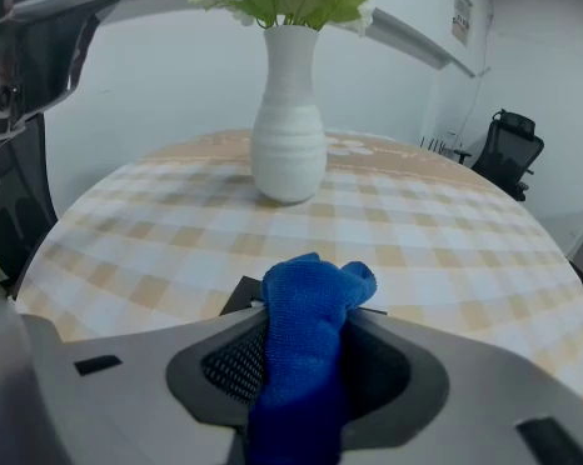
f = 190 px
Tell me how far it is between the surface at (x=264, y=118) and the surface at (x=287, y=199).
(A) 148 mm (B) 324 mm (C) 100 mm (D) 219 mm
C
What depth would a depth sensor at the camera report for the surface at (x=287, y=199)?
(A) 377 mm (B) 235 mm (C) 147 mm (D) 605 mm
B
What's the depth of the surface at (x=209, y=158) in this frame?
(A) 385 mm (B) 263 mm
A
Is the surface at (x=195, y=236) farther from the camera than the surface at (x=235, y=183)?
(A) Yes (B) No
B
